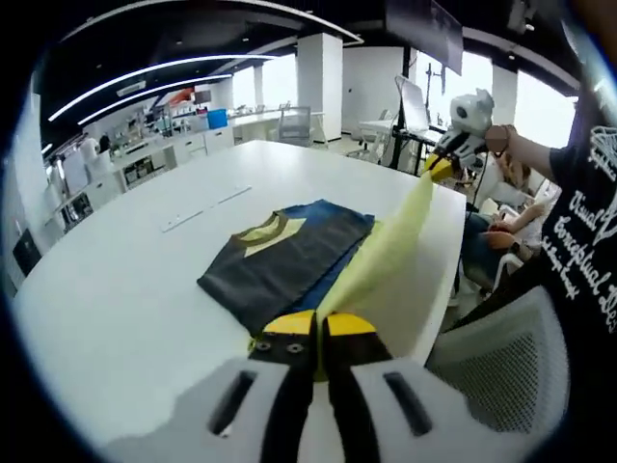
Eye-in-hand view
Given the folding template @ [206, 209] and pixel [183, 92], the farther one from the lens is pixel [183, 92].
Of pixel [296, 305] and the garment @ [284, 258], nearest the camera position is pixel [296, 305].
The distance separating pixel [251, 253] and the garment @ [284, 258] is roughly 0.07 m.
The distance between the lens and pixel [275, 56] is 4.06 m.
Pixel [373, 224] sits 0.42 m from the camera.
The z-distance from the camera to pixel [308, 98] is 3.74 m.
The camera is separated from pixel [251, 253] by 0.35 m.
In camera coordinates, pixel [335, 138] has a depth of 4.34 m.
